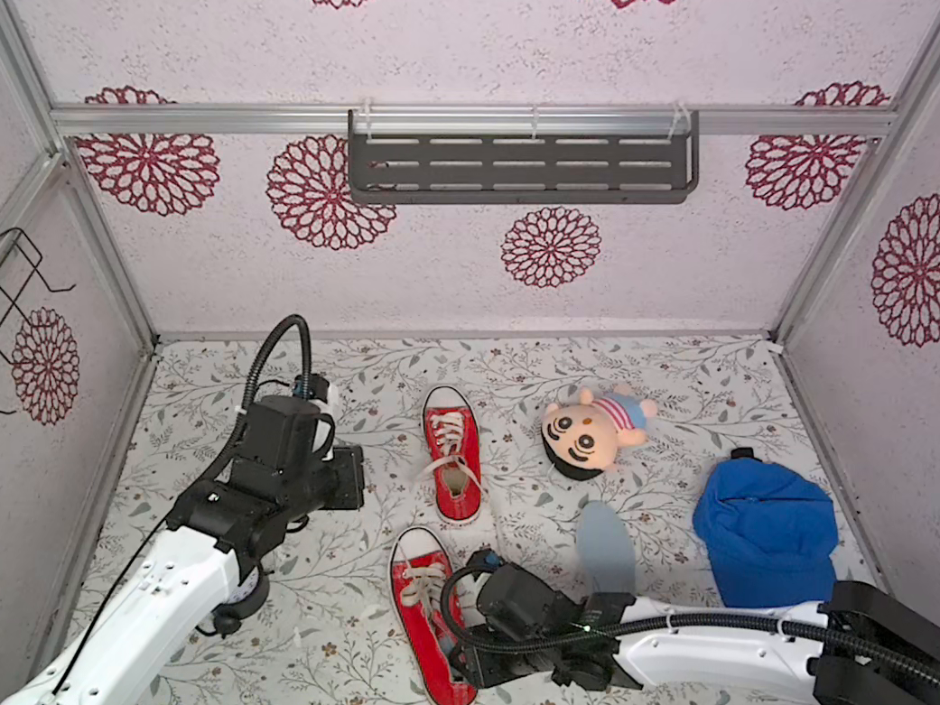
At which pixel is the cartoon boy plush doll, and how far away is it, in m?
(582, 437), 0.990 m
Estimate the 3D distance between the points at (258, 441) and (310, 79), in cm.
57.3
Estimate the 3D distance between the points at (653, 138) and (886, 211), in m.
0.376
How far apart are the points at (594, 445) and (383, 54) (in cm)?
61.3
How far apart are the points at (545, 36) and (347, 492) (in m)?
0.642
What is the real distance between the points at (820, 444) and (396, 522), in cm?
73.5
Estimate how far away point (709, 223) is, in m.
1.110
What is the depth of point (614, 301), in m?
1.243
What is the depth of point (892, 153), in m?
0.971
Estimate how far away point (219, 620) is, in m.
0.889
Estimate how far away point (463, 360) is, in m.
1.209
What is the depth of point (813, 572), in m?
0.934
